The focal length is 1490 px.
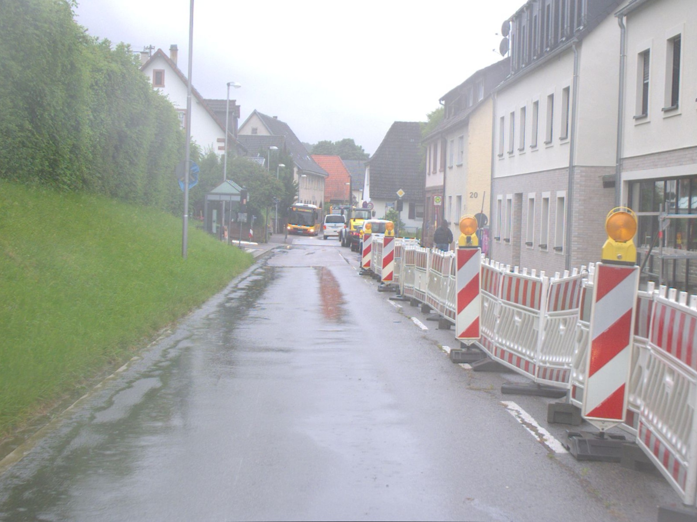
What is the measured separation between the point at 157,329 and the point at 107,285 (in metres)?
1.45

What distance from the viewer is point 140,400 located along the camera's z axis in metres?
12.4

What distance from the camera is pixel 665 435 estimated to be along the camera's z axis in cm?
902

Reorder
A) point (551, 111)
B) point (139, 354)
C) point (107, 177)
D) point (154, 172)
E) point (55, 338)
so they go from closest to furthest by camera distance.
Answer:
point (55, 338), point (139, 354), point (107, 177), point (551, 111), point (154, 172)

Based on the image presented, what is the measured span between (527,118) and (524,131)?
46 centimetres

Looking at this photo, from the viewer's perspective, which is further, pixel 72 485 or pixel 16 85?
pixel 16 85

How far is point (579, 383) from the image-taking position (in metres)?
11.8

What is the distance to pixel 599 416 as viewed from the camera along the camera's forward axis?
987cm

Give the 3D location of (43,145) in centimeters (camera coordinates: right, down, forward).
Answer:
(-650, -243, 3175)

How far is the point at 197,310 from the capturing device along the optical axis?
80.2ft

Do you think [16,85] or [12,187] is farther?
[16,85]

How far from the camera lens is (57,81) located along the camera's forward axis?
30.9m

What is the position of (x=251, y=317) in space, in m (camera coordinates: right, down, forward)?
(-1.10, 0.64, 16.90)

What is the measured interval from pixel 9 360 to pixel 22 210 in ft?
33.2

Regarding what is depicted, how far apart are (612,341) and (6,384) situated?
427 centimetres

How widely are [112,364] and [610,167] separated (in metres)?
23.8

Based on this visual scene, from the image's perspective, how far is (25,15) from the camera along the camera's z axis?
27230 millimetres

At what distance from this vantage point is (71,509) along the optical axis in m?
7.96

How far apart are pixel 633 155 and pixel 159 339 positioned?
15.4 metres

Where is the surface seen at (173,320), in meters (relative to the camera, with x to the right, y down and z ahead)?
(-2.52, 0.86, 21.47)

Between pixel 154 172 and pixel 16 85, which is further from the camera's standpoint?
pixel 154 172

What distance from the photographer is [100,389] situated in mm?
13396

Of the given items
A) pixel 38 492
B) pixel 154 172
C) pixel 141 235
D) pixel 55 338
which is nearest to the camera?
pixel 38 492
